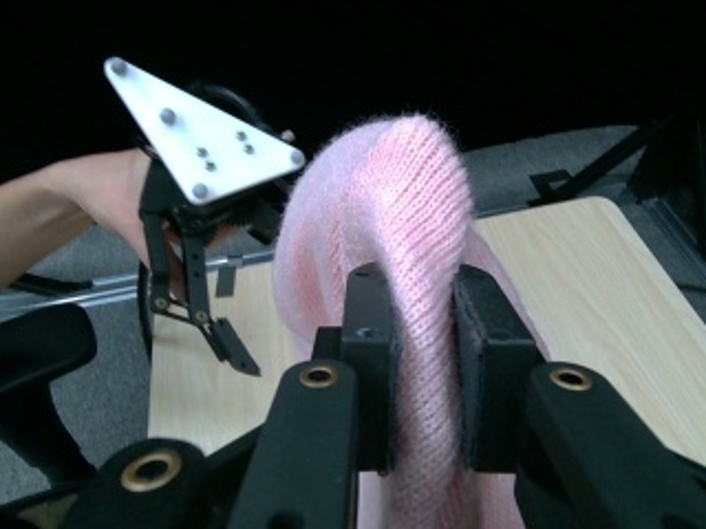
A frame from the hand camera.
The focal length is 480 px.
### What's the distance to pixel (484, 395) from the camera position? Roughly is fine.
Pixel (484, 395) sits about 8 centimeters away.

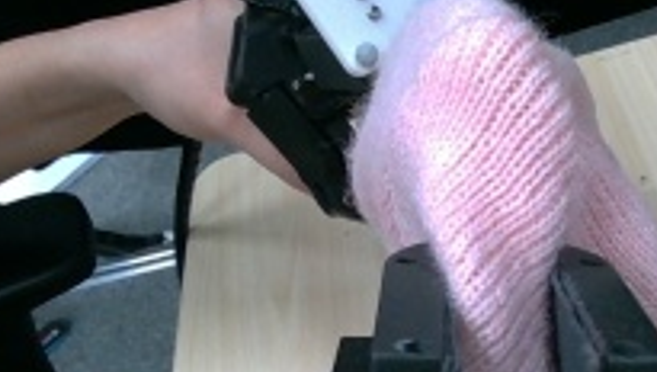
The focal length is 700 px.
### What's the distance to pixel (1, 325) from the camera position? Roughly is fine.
Pixel (1, 325) sits about 45 centimeters away.

